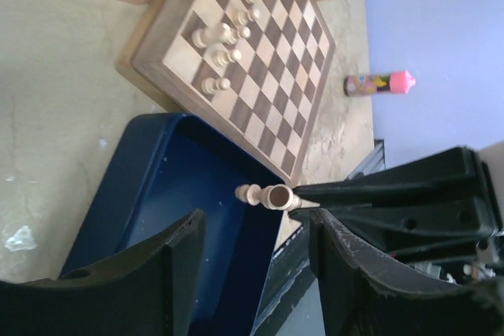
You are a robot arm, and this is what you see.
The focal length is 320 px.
> How much further along its pointing direction must the tool tip go to reach the level of the pale pawn at (214, 85) (centimeters)? Leave out the unit.
17.4
> Q: lateral offset of the dark blue tray at (178, 168) from the end effector's fingertips. (in centimeters) Leave out the unit. Positive means right.
-8.9
> How far is it from the fingertips to the checkered square wooden board at (261, 112) (centimeters)? Leave out the unit.
24.8
